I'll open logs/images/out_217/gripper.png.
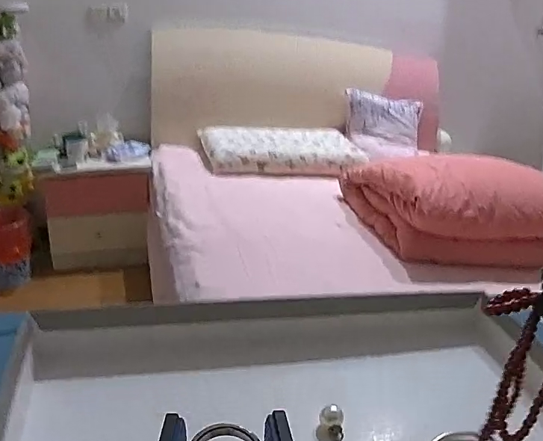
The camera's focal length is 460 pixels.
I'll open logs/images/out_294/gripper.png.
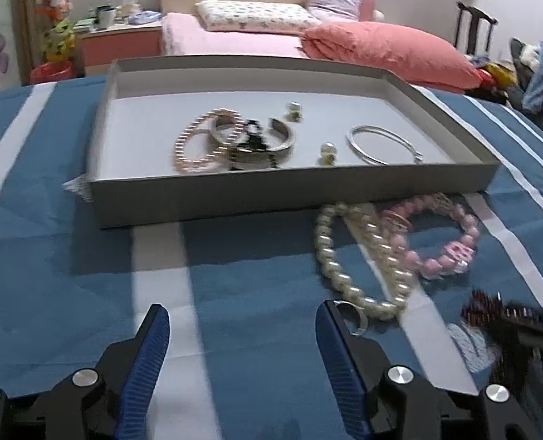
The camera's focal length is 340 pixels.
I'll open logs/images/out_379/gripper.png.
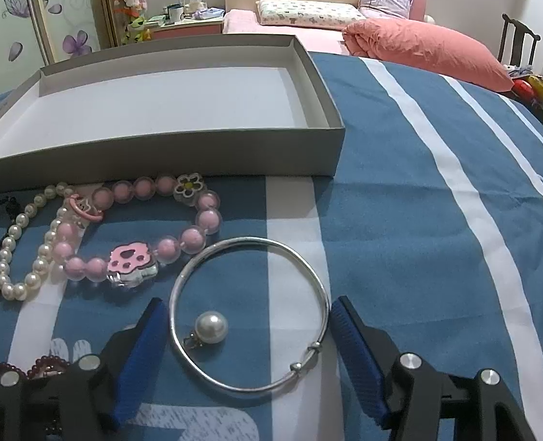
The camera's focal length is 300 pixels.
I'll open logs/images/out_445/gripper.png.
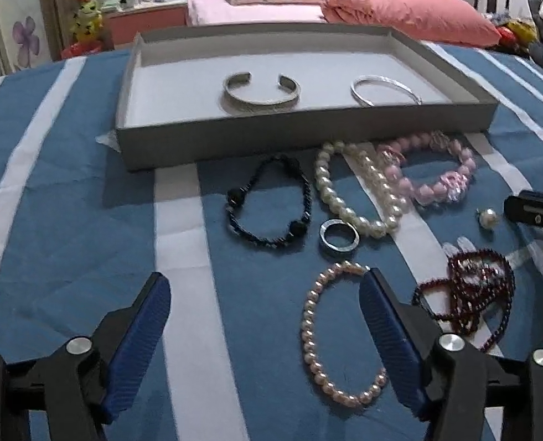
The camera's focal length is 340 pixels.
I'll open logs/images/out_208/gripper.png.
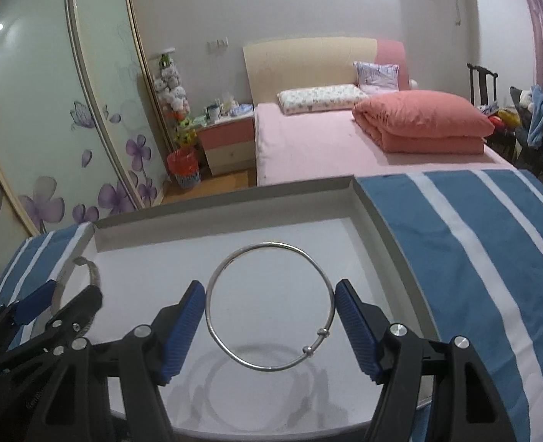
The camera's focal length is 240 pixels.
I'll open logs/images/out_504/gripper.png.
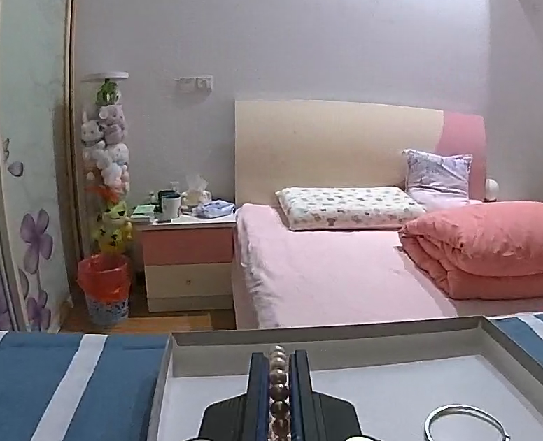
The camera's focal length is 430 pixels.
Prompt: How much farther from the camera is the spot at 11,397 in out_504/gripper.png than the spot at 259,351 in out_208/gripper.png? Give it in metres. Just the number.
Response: 0.18

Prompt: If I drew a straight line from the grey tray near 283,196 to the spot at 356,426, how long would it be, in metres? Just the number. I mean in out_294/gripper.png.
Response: 0.15

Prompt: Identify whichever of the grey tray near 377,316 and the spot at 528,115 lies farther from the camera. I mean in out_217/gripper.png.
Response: spot at 528,115

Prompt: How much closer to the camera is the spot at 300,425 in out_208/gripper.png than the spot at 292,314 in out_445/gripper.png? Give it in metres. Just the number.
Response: 0.06

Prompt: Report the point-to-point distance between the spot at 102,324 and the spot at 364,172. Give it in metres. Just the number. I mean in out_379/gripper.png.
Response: 0.17

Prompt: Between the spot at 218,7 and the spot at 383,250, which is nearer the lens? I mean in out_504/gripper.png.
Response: spot at 383,250

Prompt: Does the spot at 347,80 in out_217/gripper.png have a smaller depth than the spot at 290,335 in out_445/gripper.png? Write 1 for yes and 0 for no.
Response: 0

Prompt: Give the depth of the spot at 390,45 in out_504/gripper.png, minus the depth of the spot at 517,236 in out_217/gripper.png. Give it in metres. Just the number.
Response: 1.06

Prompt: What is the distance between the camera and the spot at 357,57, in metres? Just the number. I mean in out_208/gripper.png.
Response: 1.60

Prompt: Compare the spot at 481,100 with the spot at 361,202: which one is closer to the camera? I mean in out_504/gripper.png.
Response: spot at 361,202

